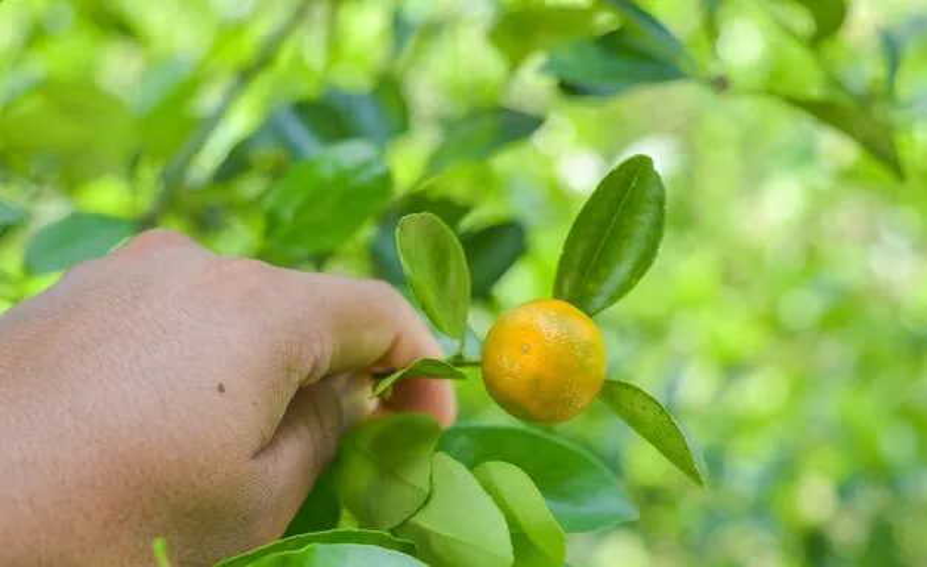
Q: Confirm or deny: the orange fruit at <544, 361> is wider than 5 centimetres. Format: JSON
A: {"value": false}
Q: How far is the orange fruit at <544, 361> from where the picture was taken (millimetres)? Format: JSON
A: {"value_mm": 429}
